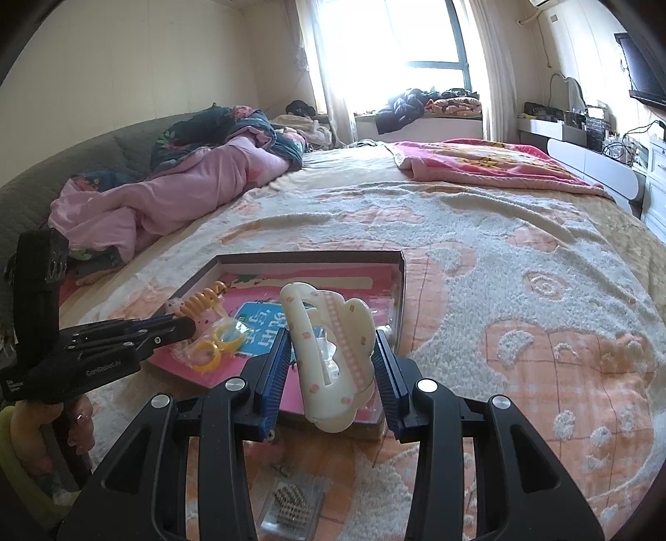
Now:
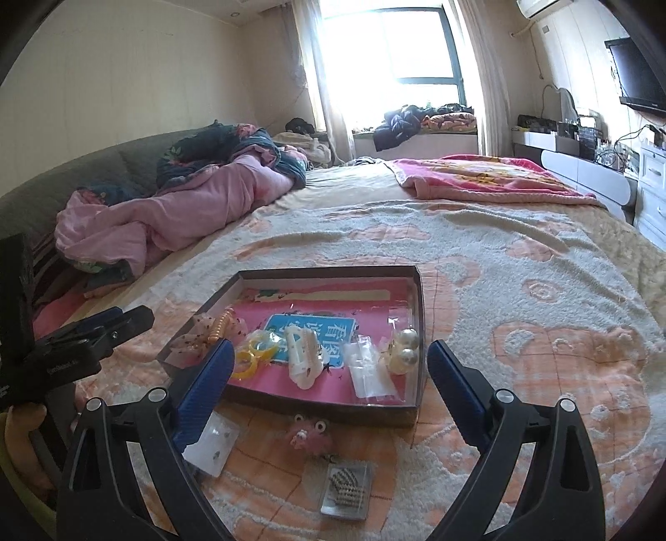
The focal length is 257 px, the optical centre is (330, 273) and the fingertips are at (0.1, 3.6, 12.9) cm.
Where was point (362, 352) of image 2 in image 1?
[329, 349]
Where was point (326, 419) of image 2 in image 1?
[281, 425]
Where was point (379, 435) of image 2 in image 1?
[339, 448]
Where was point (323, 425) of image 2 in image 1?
[272, 433]
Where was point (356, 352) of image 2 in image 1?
[323, 349]
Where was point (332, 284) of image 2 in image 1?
[312, 269]
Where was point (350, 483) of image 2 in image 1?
[296, 501]
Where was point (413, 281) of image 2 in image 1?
[398, 268]
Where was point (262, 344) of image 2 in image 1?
[226, 335]
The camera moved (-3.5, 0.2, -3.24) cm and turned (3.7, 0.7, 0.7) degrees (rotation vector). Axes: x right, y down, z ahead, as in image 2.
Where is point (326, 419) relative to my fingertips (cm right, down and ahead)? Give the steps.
In image 1: (281, 425)
Lens distortion: too large to triangulate
Estimated depth ~ 17.9 cm
Right of the camera ~ -0.3 cm
Down from the camera ~ 11.5 cm
Offset = (right, down, depth) - fingertips = (-0.3, 11.5, 17.9) - (0.1, 3.6, 12.9) = (-0.4, 7.9, 5.0) cm
Would closing now pinch that exact spot? no
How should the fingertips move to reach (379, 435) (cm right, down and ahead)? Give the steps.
In image 1: (339, 448)
Lens distortion: too large to triangulate
Estimated depth ~ 18.1 cm
Right of the camera ~ 4.2 cm
Down from the camera ~ 13.6 cm
Offset = (right, down, depth) - fingertips = (4.2, 13.6, 18.1) - (0.1, 3.6, 12.9) = (4.1, 10.0, 5.2) cm
Would closing now pinch that exact spot? no
